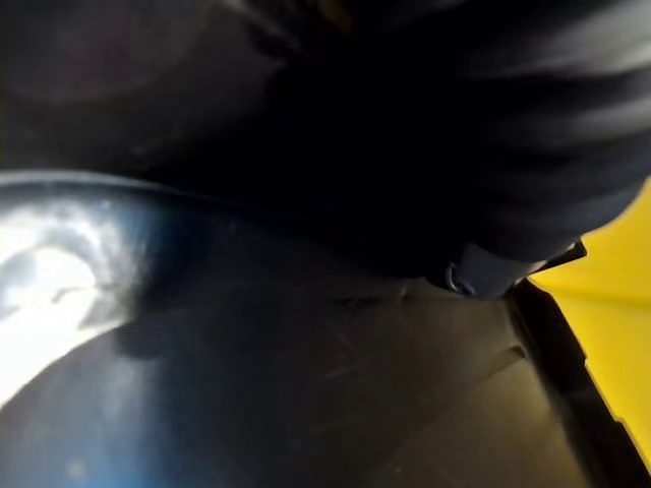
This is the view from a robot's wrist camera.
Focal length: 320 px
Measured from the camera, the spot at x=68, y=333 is 7 cm away.
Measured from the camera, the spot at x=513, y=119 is 7 cm away.
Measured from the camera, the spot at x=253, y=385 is 9 cm away.
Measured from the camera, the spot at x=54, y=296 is 7 cm away.
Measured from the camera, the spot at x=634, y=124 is 7 cm away.
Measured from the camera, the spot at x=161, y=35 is 6 cm away.
